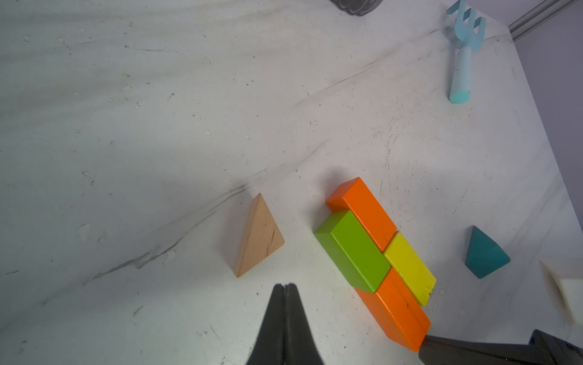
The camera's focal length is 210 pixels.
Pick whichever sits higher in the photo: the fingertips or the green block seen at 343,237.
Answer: the green block seen at 343,237
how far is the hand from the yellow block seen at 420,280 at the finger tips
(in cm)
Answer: 15.9 centimetres
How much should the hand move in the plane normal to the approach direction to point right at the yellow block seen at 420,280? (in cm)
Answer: 12.3 centimetres to the right, 7.5 centimetres down
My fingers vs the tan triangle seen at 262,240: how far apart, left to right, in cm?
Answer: 1.8 centimetres to the left
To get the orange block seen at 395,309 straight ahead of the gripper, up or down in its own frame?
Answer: down
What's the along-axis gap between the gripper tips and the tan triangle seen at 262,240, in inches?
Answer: 2.0 inches
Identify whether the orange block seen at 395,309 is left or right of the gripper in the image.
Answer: right
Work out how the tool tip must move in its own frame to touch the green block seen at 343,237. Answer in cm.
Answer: 4.7 centimetres to the right, 2.9 centimetres down, 7.0 centimetres forward
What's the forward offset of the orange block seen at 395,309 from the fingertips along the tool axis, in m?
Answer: 0.045 metres
